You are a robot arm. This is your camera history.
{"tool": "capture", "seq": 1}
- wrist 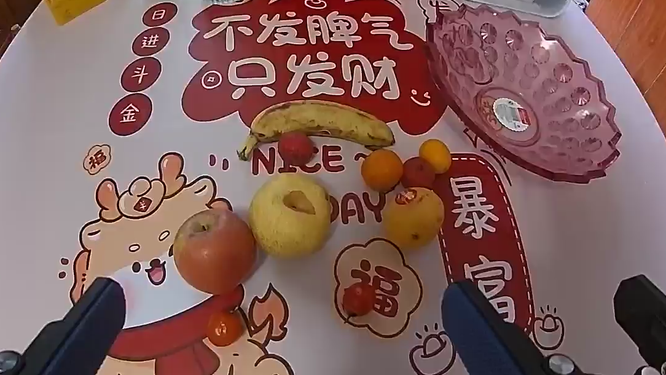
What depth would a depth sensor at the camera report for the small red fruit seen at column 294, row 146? 36.1 cm.
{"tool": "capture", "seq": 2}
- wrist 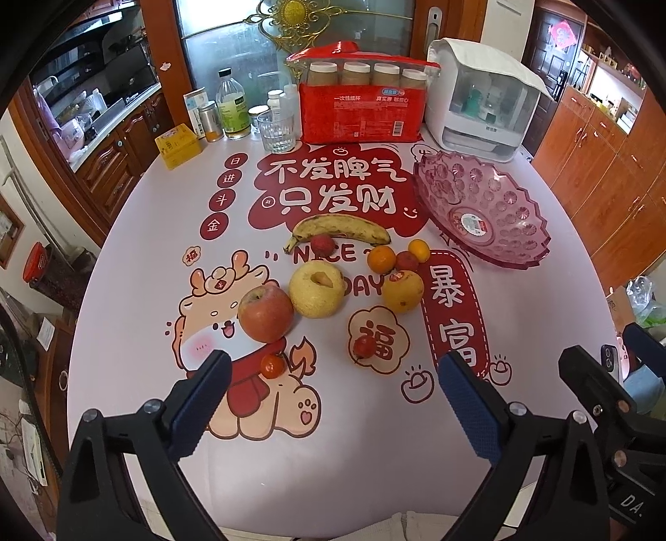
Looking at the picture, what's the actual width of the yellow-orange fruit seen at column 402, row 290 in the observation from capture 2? 5.4 cm.
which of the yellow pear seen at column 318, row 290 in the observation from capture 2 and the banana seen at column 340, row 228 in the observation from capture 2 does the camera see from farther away The banana.
